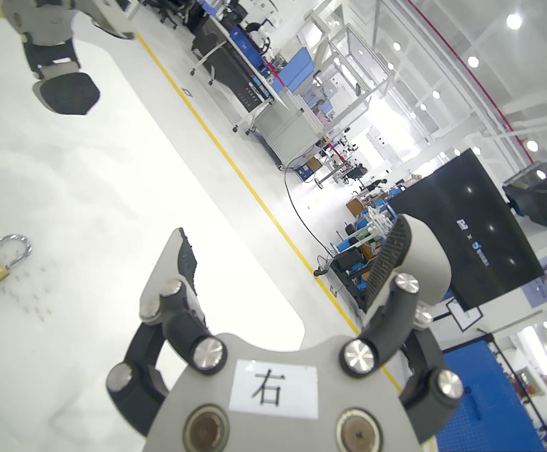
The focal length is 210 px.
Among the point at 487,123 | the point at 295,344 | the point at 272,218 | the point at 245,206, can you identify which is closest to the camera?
the point at 295,344

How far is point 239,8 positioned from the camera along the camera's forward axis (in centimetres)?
323.0

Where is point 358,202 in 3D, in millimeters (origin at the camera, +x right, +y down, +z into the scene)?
(2205, -354, 5316)

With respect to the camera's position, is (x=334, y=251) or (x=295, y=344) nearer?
(x=295, y=344)

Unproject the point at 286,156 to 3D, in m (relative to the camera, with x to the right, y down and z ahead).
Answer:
(0.200, -0.974, 3.375)

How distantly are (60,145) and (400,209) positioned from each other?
2376mm

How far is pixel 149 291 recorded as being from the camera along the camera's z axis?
8.3cm

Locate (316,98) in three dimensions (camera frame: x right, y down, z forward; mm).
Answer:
(679, -1885, 3229)

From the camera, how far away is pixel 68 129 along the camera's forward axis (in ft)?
1.16

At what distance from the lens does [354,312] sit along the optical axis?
2.60 metres

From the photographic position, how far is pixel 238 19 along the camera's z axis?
10.705ft

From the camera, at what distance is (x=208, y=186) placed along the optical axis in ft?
5.91

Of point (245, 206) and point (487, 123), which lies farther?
point (487, 123)

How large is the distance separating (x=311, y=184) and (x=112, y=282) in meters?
4.31

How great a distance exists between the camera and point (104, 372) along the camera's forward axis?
0.23 m

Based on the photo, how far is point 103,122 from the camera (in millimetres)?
423

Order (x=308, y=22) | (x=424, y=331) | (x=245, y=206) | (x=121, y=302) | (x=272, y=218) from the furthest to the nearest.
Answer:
(x=308, y=22) > (x=272, y=218) > (x=245, y=206) > (x=121, y=302) > (x=424, y=331)

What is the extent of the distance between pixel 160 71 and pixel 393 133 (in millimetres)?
5637

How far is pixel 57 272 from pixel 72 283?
0.02 metres

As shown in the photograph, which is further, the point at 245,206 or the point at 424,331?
the point at 245,206

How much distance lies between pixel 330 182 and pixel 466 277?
394.6cm

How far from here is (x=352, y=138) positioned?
548.2cm

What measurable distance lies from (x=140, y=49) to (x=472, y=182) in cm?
372.7
